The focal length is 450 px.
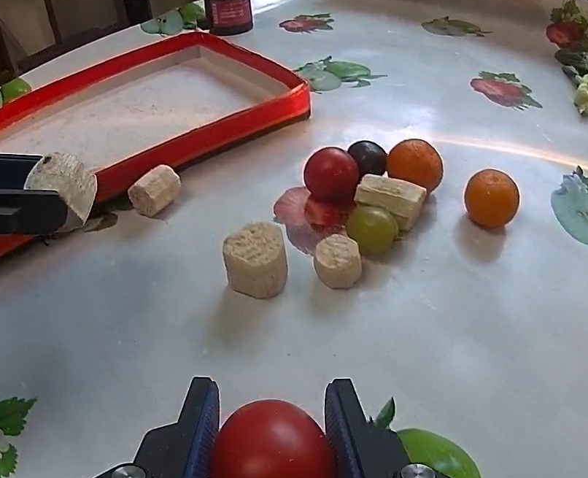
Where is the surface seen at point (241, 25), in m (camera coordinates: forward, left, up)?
(0.514, 0.062, 0.268)

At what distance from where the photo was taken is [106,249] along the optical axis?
25.5 centimetres

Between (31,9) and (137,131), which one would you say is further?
(31,9)

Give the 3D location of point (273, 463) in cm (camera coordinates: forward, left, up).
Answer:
(9.2, 0.4, -5.0)

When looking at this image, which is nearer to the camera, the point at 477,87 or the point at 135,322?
the point at 135,322

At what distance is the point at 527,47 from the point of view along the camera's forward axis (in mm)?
496

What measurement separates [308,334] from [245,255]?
0.156 feet

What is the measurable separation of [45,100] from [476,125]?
400mm

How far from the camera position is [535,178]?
0.291m

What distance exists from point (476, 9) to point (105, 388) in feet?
2.185

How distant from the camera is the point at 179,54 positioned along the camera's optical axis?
449mm

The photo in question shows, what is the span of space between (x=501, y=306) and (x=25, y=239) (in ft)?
0.926

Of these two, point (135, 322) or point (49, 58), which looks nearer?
point (135, 322)

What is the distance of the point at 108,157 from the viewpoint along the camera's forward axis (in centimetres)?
32.3

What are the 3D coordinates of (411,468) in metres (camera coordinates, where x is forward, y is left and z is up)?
(0.079, -0.024, -0.045)

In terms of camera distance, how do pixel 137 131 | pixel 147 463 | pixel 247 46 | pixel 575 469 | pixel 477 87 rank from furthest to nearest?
pixel 247 46 > pixel 477 87 > pixel 137 131 > pixel 575 469 > pixel 147 463

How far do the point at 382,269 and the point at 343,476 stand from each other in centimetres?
15.4

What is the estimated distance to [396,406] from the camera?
0.180 meters

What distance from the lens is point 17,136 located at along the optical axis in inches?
14.60

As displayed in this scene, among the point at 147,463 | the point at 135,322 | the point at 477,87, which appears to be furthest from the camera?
the point at 477,87

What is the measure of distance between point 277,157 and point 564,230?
202 mm

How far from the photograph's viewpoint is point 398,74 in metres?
0.413

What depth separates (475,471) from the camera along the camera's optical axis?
15.6 cm
